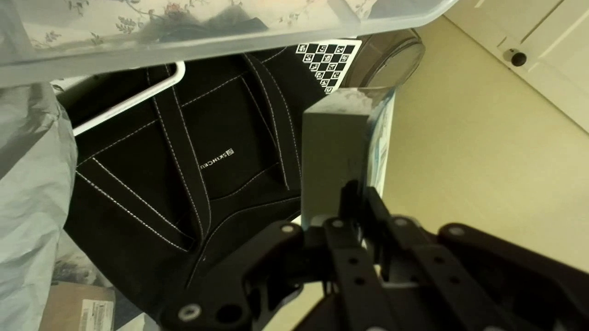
depth at pixel 504,36: 1.5 m
closer: pixel 444,162 or pixel 367,183: pixel 367,183
pixel 177,288 depth: 0.6 m
depth to pixel 574,249: 1.5 m
farther one between pixel 362,290 and pixel 430,43: pixel 430,43
real distance pixel 430,43 to pixel 362,290: 2.0 m
